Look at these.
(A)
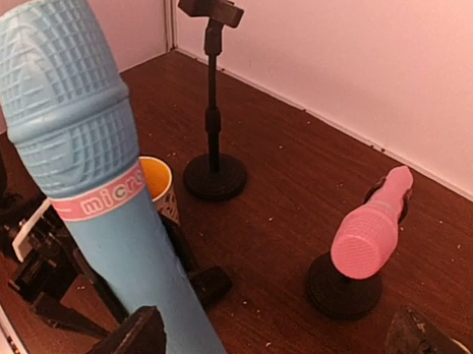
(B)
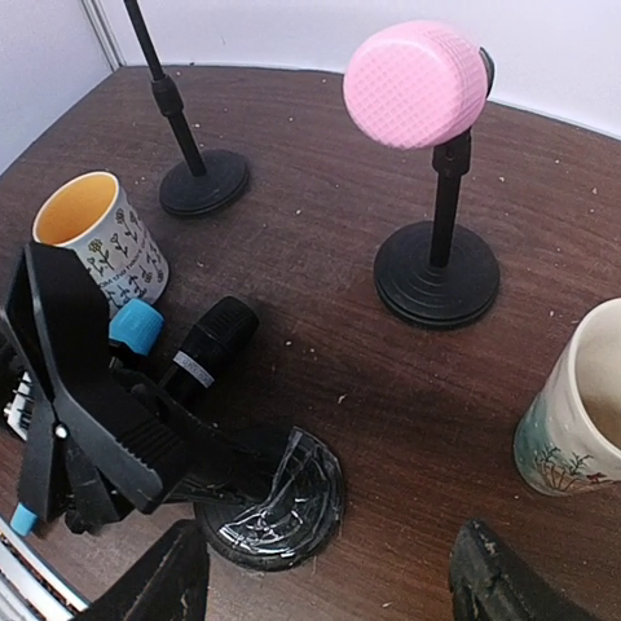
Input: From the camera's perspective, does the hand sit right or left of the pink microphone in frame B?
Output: left
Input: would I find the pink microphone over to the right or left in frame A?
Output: right
